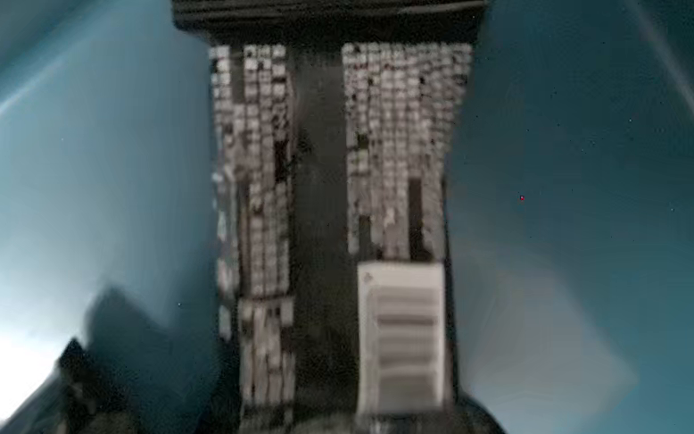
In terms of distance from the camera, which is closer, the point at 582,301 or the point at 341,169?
the point at 341,169

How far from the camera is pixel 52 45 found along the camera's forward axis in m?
0.100

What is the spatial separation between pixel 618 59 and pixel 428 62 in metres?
0.044

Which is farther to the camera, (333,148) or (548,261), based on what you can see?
(548,261)

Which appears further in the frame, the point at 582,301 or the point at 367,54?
the point at 582,301

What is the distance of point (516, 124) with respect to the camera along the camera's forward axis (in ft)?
0.400

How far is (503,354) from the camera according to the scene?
0.133 metres

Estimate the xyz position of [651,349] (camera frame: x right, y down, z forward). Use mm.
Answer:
(64, 25, 140)

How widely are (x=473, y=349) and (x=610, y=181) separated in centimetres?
4.3

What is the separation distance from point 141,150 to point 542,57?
0.263 ft

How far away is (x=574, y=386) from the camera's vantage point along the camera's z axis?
13.8cm

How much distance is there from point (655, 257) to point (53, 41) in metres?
0.127

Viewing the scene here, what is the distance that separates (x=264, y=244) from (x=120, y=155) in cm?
3.1

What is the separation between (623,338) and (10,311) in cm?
12.4

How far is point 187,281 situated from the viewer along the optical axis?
11.6 centimetres

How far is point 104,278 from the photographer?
113 millimetres

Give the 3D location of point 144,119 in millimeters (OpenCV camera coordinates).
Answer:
(-38, -17, 107)

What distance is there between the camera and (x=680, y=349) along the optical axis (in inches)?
5.58

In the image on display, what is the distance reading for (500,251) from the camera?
12.7 cm

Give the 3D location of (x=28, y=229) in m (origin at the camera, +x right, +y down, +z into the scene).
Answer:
(-0.059, 0.002, 0.108)

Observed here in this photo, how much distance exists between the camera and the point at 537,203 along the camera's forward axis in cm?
12.7
